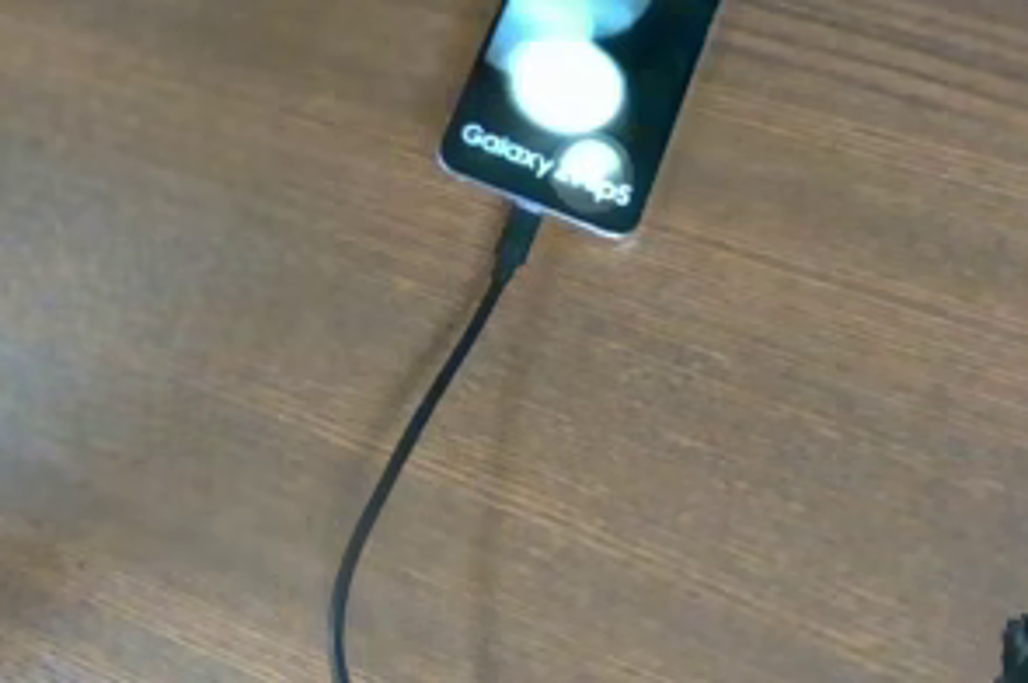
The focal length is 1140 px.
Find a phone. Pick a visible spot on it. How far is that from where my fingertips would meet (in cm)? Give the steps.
Where the fingertips would meet: at (489, 607), depth ~ 9.5 cm
Phone: at (583, 71), depth ~ 39.6 cm
Forward = object depth - fingertip depth = 39.6 - 9.5 = 30.1 cm
Right of the fingertips ~ 3.2 cm
Down from the fingertips ~ -7.7 cm
Distance = sqrt(forward**2 + right**2 + down**2) = sqrt(30.1**2 + 3.2**2 + (-7.7)**2) = 31.2 cm
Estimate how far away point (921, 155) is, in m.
0.373
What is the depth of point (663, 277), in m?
0.374
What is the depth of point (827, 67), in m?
0.389
